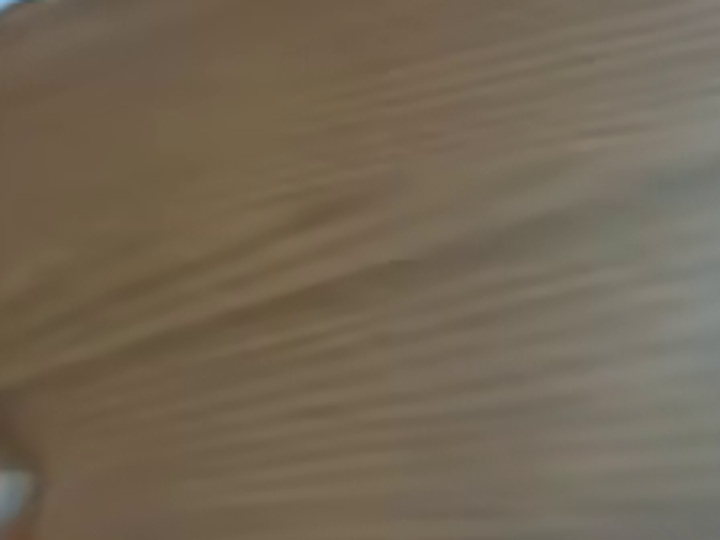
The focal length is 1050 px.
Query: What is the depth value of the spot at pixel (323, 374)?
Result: 34.3 cm
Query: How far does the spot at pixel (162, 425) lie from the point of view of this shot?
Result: 38.3 cm
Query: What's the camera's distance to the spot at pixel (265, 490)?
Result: 35.8 cm
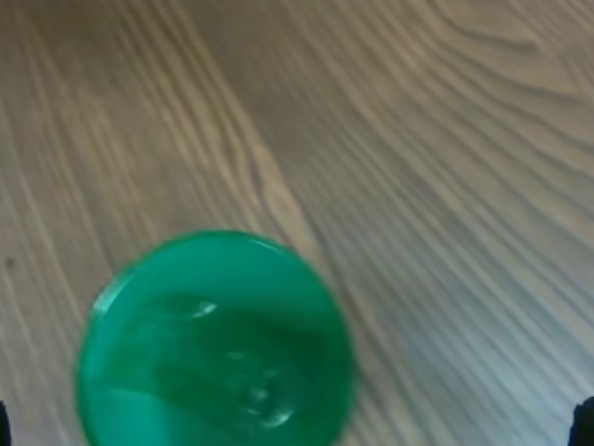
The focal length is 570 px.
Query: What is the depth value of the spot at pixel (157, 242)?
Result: 23.3 cm
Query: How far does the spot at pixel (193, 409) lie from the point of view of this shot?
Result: 12.9 cm
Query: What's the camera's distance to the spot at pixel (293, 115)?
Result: 24.4 cm
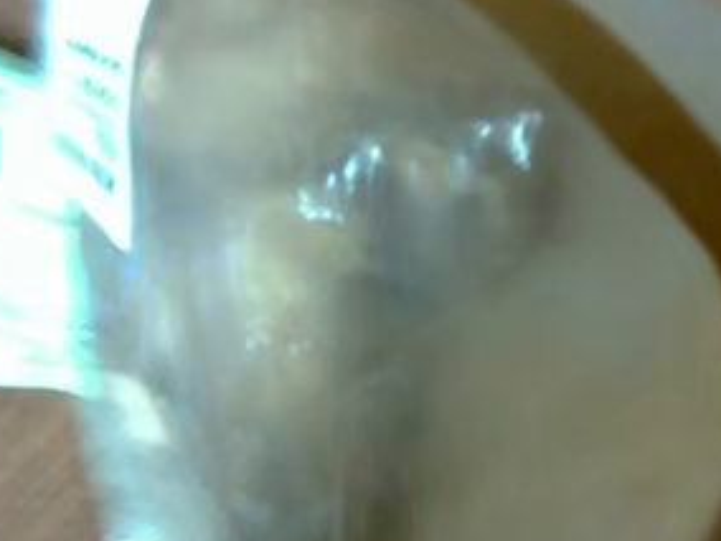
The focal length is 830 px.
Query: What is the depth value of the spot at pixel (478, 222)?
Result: 15.8 cm
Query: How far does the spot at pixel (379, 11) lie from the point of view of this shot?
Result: 15.4 cm
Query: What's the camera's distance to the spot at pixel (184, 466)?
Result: 19.5 cm
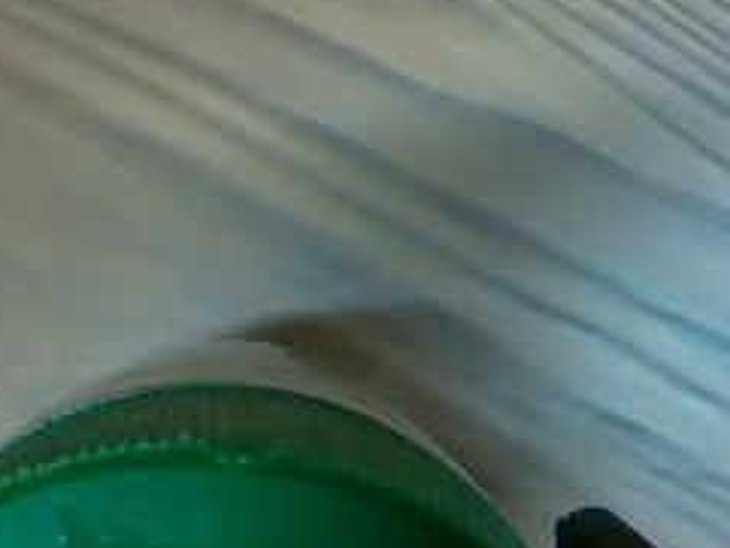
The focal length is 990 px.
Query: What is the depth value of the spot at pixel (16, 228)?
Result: 18.4 cm
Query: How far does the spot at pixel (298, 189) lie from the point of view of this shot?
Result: 18.0 cm
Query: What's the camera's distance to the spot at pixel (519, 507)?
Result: 17.4 cm
